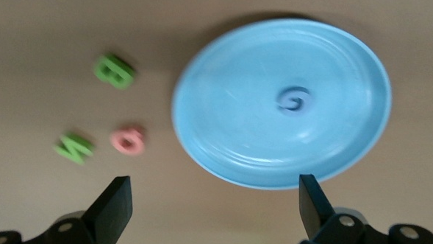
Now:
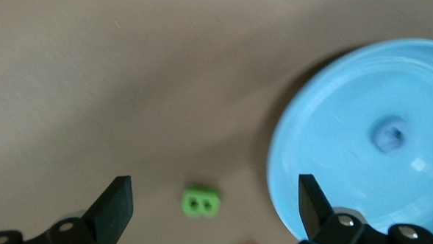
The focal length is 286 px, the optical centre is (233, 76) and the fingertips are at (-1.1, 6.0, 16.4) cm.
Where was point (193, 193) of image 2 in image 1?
[109, 63]
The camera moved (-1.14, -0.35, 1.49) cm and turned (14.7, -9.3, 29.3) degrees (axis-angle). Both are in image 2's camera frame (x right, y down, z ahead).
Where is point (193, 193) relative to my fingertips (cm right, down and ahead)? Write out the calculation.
Match in image 1: (109, 63)
Lens distortion: small
Corrected for the turn = (109, 63) rotated by (-14.7, 9.3, -29.3) degrees = (183, 184)
Shift in x = 183 - 193 = -10 px
Pixels from centre = 183 - 233 = -50 px
Depth = (focal length · move right - pixels from centre · move ahead) / shift = (286 · (-1.14) - (-50) · 1.49) / (-10) = (-326.04 - (-74.5)) / (-10) = -251.54 / (-10) = 25.2 cm
Right of the camera = (x - centre x) · depth / focal length = (193 - 233) · 25.2 / 286 = -3.5 cm
Down from the camera = (y - centre y) · depth / focal length = (193 - 76) · 25.2 / 286 = 10.3 cm
From the fingertips = (right, down, depth) - fingertips = (-3.5, 10.3, 25.2) - (-1.1, 6.0, 16.4) = (-2.4, 4.3, 8.8) cm
Would the fingertips close on that exact spot? no
